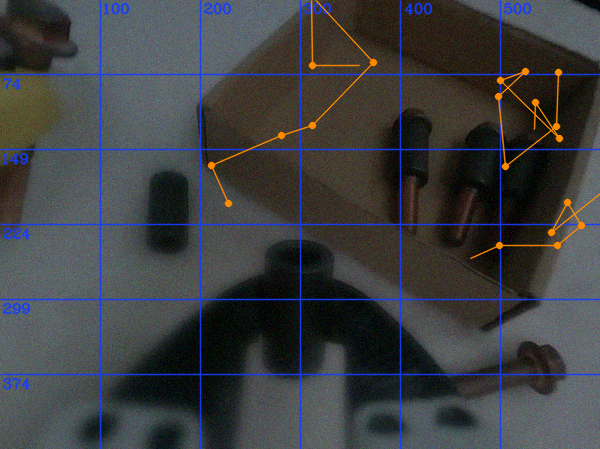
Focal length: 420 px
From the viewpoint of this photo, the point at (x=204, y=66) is 26 centimetres away.
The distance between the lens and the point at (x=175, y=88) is 25 centimetres.
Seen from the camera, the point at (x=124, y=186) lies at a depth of 21 centimetres.
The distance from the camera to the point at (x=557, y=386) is 18 centimetres.
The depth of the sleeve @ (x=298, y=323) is 12 centimetres.
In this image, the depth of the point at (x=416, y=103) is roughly 25 centimetres.
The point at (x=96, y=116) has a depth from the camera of 23 centimetres.
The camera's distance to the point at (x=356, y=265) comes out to 20 centimetres.
